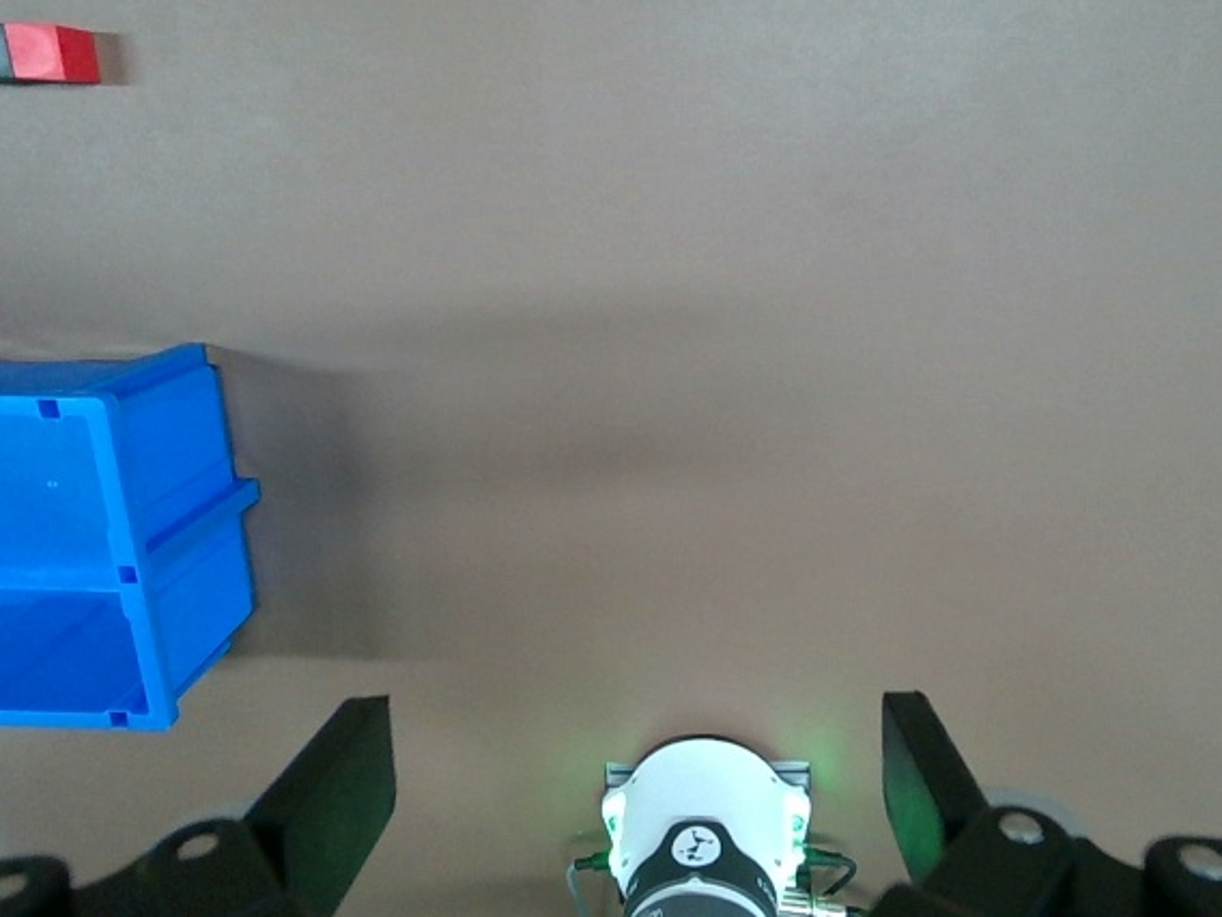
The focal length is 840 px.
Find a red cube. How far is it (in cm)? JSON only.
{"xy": [52, 52], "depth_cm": 56.9}
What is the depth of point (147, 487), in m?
0.575
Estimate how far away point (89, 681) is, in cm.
61.5
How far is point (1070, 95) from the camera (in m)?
0.573
